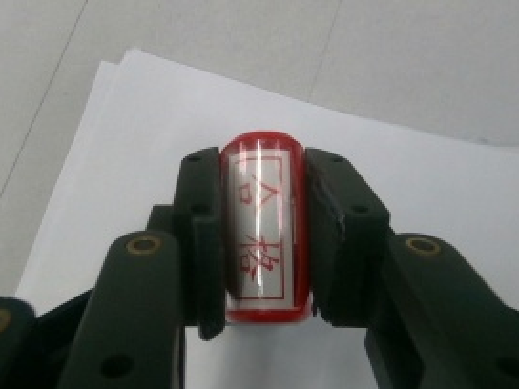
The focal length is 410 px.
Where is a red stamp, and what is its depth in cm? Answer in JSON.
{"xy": [264, 233], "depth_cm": 10.1}
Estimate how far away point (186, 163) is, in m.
0.106
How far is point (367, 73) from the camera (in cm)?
14.0
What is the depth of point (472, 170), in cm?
13.1
